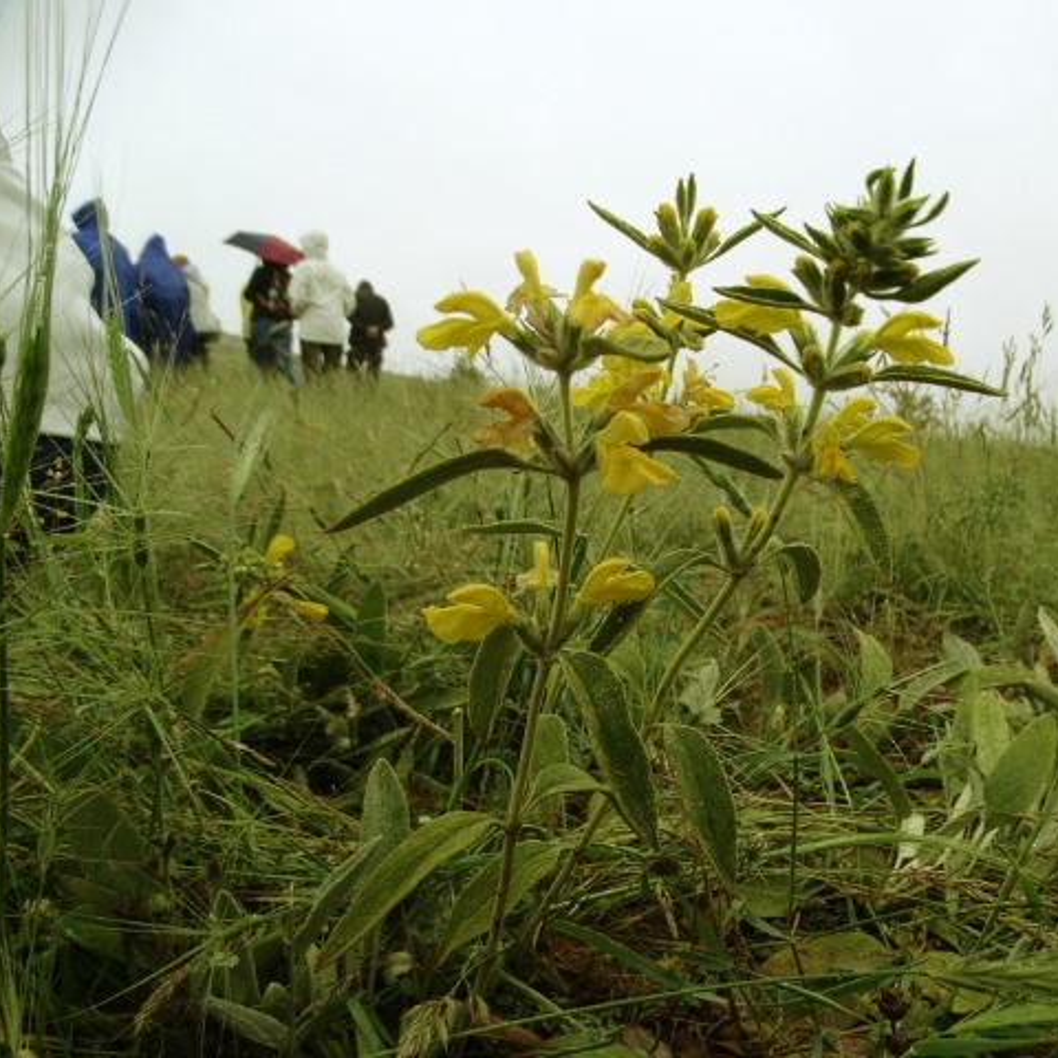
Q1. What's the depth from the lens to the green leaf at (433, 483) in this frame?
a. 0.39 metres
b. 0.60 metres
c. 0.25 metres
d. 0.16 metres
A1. b

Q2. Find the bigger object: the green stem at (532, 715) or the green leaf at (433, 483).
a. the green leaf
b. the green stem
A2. b

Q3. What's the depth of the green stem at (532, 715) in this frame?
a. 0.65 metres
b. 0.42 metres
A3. a

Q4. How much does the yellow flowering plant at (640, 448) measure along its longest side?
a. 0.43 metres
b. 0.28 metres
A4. a

